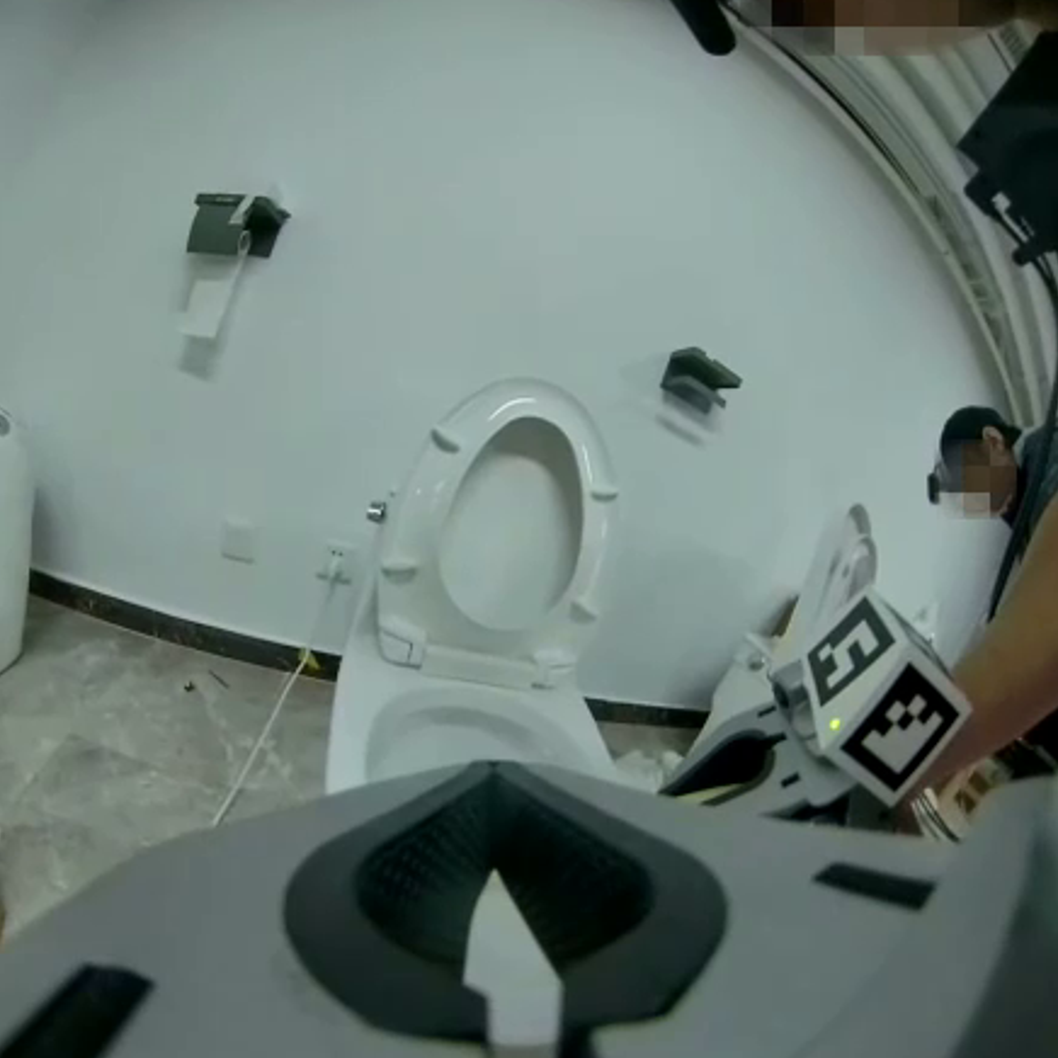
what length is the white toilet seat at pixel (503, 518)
17.7 inches.
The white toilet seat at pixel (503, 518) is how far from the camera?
22.5 inches.
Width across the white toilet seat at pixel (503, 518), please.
12.6 inches.
